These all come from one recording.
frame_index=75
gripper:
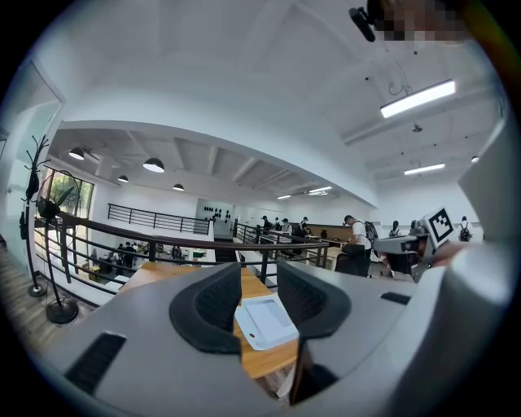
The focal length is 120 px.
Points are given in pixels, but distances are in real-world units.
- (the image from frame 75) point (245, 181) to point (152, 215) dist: 17.6 feet
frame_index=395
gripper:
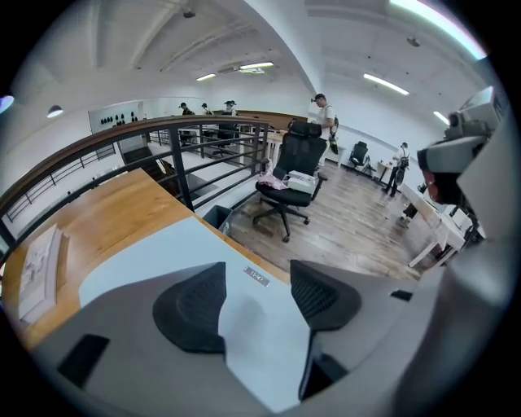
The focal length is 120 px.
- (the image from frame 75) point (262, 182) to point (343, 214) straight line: 14.4 feet
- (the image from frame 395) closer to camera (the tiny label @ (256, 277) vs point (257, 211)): The tiny label @ (256, 277)
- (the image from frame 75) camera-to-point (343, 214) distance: 16.5 feet
